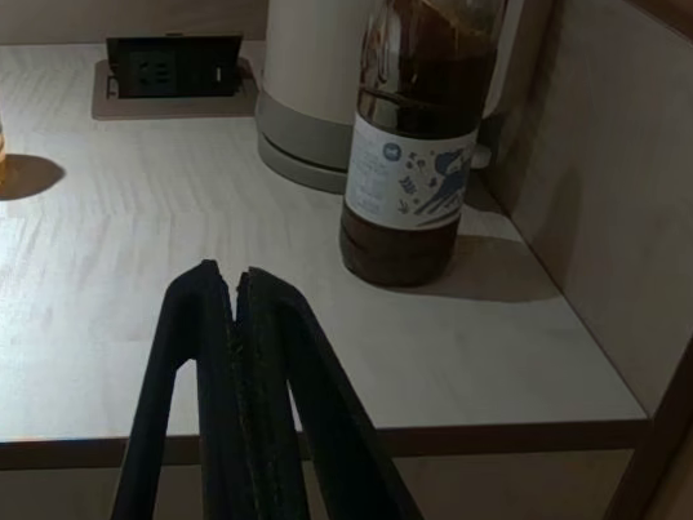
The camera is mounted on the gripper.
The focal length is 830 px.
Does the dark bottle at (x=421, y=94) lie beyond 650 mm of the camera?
Nope.

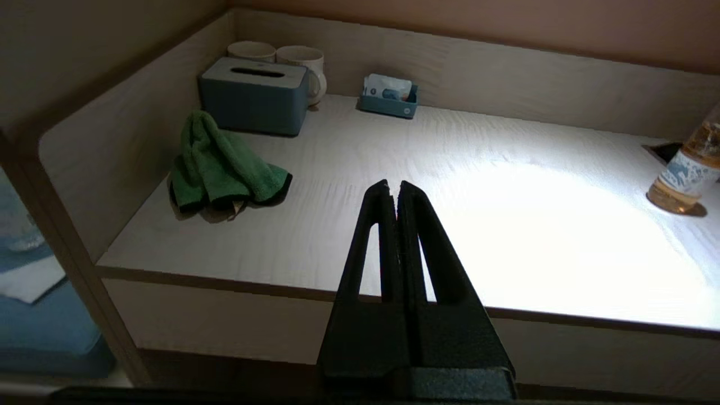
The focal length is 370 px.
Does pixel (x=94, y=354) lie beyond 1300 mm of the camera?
Nope.

